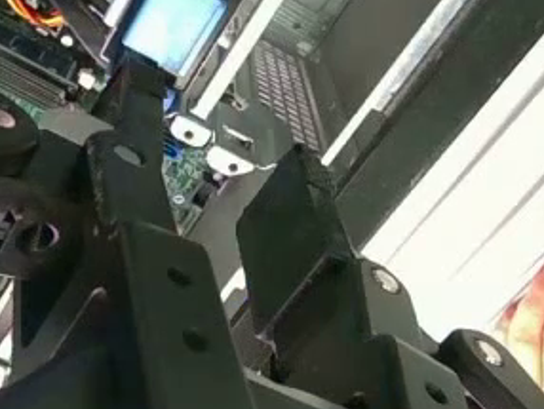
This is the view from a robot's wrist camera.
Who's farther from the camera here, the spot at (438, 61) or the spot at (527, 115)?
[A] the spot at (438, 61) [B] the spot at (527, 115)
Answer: B
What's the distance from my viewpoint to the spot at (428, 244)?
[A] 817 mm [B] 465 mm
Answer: B
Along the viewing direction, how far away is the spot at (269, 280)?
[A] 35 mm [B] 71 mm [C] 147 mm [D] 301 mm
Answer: C
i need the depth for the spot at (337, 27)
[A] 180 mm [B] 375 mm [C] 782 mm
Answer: B
